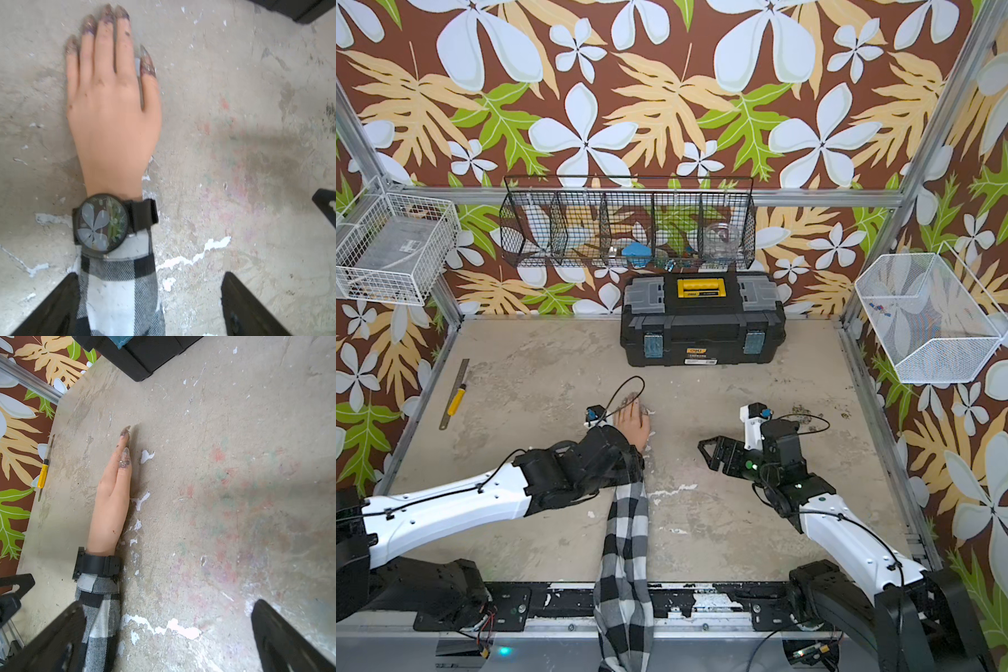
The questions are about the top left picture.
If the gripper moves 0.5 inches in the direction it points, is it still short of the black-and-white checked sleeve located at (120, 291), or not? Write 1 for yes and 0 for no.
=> 1
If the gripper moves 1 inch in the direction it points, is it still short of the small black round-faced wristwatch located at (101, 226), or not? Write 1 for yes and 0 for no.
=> 1
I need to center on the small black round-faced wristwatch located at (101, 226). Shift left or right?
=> left
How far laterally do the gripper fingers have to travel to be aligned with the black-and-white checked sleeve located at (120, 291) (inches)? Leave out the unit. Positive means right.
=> -0.9
